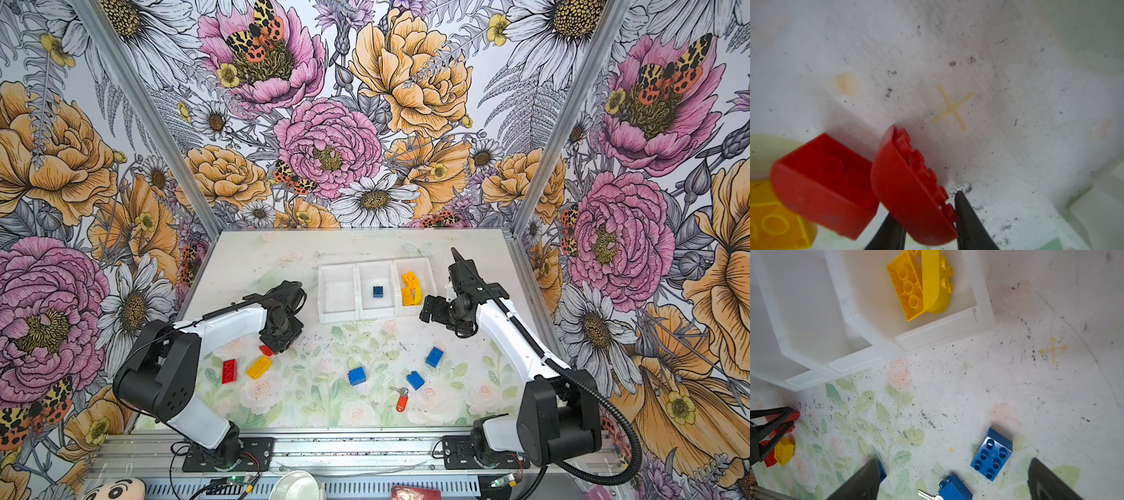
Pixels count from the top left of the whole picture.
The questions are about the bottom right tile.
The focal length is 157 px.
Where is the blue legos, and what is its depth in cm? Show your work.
Position in the image: (992, 454)
Opposite edges: (980, 472), (1003, 436)
Size in the image = sqrt((1003 - 980)^2 + (472 - 436)^2) = 43 px
Physical size ≈ 5.1 cm
Distance from the camera = focal length * physical size / size in the image = 157 * 5.1 / 43 = 18.6 cm
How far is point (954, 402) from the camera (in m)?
0.212
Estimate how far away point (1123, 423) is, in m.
0.152
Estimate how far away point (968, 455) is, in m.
0.219
